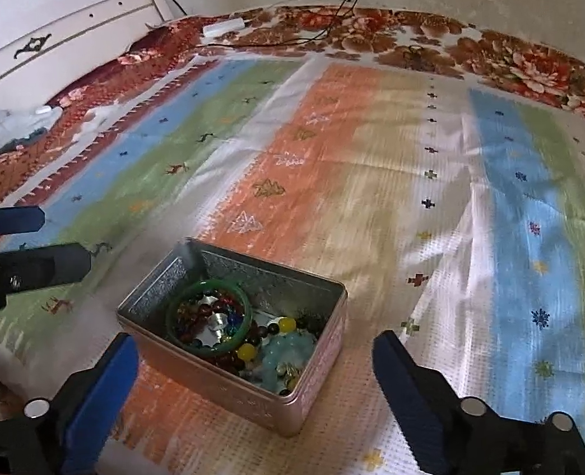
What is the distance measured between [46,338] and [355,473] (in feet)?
0.976

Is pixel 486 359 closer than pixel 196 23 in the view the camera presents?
Yes

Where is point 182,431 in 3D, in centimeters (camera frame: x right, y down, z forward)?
(-7.6, 13.8, 20.8)

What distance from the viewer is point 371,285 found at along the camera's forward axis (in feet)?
0.998

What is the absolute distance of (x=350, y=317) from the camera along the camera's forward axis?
0.920 ft

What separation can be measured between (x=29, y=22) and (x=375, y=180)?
110.7cm

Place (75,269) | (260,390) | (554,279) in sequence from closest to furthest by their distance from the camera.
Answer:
(75,269) < (260,390) < (554,279)

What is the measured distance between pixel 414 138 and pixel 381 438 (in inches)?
16.31

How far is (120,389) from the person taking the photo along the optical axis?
88 millimetres

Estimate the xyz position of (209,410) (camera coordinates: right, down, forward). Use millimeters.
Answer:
(-59, 126, 224)

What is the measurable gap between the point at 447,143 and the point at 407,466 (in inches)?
17.19

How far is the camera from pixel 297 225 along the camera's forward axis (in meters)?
0.366

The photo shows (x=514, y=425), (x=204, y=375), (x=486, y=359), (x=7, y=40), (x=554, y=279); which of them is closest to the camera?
(x=514, y=425)

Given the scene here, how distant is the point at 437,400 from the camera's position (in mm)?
77

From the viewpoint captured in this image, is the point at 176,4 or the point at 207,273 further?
the point at 176,4

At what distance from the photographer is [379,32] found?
843mm

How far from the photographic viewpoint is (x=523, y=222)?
34.0 centimetres

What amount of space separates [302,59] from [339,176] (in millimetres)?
485

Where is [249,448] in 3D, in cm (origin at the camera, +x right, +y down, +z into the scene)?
(-2.6, 14.3, 20.0)

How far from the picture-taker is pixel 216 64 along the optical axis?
790 mm

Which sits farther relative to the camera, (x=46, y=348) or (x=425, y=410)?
(x=46, y=348)

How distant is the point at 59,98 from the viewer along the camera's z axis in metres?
0.743

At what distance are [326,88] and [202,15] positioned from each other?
31.82 inches
